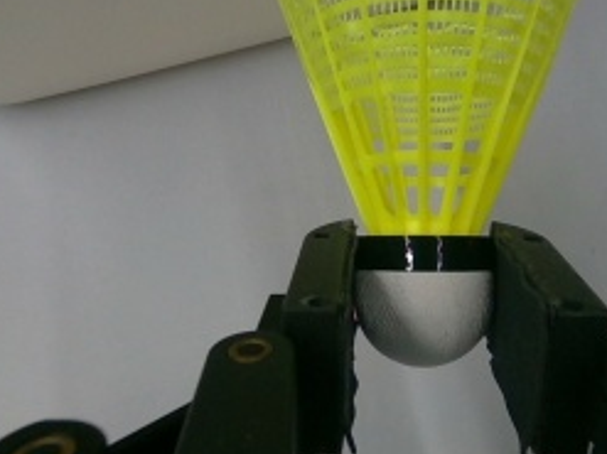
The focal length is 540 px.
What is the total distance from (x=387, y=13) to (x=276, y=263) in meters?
0.12

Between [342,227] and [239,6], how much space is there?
11.8cm

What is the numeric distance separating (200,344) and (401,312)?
107 millimetres

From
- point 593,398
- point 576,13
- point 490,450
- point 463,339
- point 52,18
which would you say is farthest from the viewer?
point 576,13

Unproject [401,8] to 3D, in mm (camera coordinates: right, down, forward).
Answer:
(15, -34, 82)

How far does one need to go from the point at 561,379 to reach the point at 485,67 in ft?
0.16

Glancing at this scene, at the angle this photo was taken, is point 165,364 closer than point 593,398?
No

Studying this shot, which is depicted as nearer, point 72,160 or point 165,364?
point 165,364

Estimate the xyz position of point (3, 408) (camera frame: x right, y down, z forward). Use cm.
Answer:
(-9.6, 5.9, 18.5)

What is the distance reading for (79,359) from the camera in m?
0.19

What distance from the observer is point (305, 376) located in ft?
0.24

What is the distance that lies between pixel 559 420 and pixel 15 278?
0.19 metres

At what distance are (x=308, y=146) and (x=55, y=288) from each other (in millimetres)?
102

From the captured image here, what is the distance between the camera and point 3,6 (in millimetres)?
173

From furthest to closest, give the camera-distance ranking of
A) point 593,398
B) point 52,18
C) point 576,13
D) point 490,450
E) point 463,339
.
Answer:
point 576,13
point 52,18
point 490,450
point 463,339
point 593,398

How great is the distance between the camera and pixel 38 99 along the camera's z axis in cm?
21.9

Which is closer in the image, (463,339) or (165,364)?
(463,339)

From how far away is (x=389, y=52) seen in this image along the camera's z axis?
84mm

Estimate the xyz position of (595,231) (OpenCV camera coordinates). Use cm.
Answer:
(10.0, 0.2, 17.2)

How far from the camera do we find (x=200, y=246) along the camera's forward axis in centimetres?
19.4

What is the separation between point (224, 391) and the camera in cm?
6.3

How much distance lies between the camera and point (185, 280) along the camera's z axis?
191 millimetres

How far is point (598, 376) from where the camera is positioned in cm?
6.8
